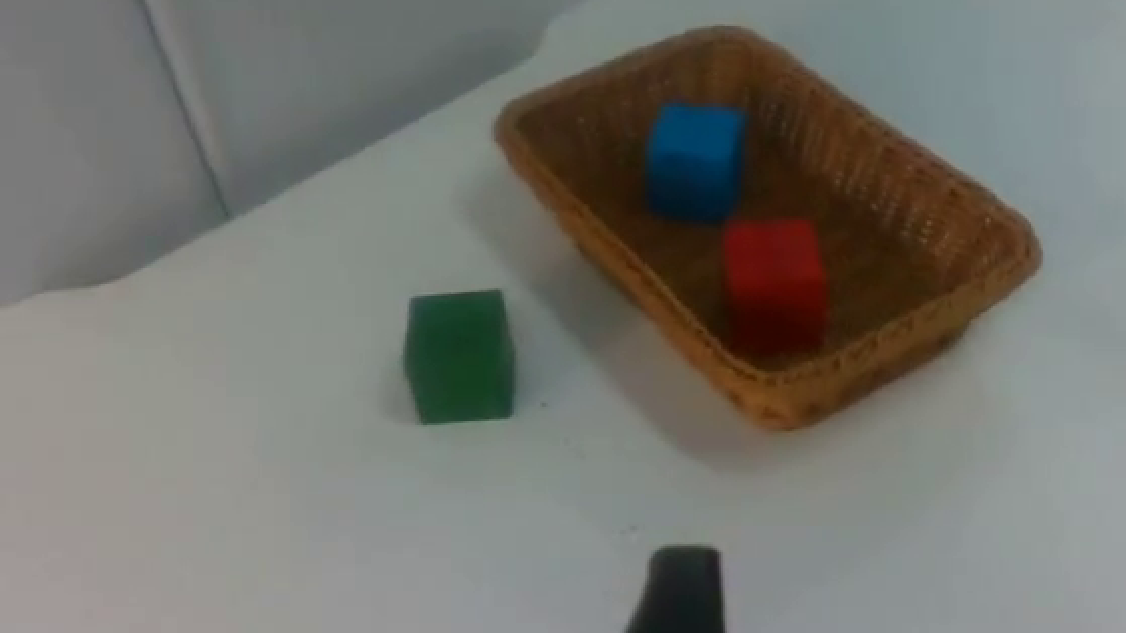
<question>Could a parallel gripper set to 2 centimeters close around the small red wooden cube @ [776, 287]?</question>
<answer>no</answer>
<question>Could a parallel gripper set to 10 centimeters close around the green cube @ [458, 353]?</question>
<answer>yes</answer>
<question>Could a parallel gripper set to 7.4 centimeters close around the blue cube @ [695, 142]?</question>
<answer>yes</answer>
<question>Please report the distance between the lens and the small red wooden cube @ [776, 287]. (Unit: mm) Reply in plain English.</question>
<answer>In this image, the depth of the small red wooden cube @ [776, 287] is roughly 630 millimeters.</answer>
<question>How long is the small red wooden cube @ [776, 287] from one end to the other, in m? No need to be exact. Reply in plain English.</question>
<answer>End to end, the small red wooden cube @ [776, 287] spans about 0.07 meters.</answer>
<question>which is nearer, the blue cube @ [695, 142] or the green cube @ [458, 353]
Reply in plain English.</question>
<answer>Of the blue cube @ [695, 142] and the green cube @ [458, 353], the shallower in depth is the green cube.</answer>
